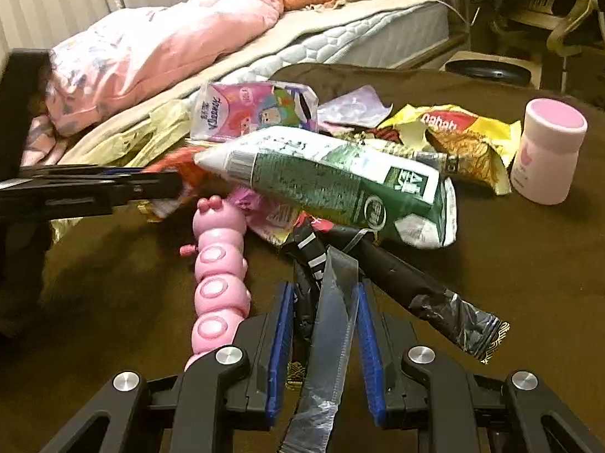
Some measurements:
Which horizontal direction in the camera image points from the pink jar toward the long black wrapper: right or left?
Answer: left
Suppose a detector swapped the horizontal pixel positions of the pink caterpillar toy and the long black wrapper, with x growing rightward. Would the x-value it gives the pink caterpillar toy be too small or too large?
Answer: too large
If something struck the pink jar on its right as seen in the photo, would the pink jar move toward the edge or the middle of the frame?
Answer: the middle
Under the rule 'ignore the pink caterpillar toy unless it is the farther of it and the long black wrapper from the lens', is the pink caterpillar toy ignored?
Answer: no
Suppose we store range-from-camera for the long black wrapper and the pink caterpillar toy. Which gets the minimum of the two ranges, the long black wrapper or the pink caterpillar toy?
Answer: the long black wrapper
